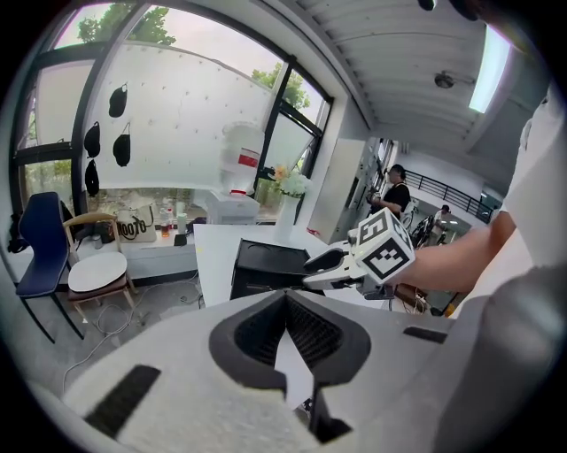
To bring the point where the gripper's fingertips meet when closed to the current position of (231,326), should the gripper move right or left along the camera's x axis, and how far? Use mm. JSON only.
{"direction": "left", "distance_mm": 32}

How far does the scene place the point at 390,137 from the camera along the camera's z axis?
2.006 meters

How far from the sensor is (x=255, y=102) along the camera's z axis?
3.597 feet

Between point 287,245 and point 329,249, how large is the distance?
406 millimetres

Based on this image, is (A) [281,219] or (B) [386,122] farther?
(B) [386,122]

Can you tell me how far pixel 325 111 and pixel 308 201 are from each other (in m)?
1.480

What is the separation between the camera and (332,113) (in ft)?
5.404

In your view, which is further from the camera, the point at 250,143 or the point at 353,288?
the point at 250,143

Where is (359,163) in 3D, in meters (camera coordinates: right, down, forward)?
(0.960, -0.791, 1.482)

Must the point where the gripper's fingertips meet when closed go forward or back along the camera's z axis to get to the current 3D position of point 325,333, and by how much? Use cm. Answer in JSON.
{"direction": "back", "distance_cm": 5.1}

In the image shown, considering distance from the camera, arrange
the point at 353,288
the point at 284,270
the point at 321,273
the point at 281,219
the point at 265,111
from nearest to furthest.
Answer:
1. the point at 321,273
2. the point at 284,270
3. the point at 353,288
4. the point at 281,219
5. the point at 265,111

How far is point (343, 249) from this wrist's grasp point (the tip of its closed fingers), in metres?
0.172

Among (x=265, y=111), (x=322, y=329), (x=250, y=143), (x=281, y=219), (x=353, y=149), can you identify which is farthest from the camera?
(x=353, y=149)

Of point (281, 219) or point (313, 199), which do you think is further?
point (313, 199)

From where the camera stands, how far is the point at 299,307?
84 millimetres

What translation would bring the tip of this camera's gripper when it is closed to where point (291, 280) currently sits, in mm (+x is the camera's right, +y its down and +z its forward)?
(13, 105, 251)

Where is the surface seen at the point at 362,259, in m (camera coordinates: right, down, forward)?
(0.107, 0.047, 0.163)

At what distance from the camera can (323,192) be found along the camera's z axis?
186.7 cm

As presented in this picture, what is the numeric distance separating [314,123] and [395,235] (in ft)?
7.493

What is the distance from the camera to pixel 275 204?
2.047 meters

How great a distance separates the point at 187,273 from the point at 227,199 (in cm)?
85.6

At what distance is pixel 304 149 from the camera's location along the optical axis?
1.852 m

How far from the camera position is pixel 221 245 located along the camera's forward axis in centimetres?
49.8

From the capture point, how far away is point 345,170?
5.285 feet

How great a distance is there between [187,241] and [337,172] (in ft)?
6.309

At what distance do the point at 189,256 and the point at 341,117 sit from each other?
8.412 ft

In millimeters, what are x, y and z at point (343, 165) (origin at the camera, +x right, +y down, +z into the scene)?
(804, -803, 1633)
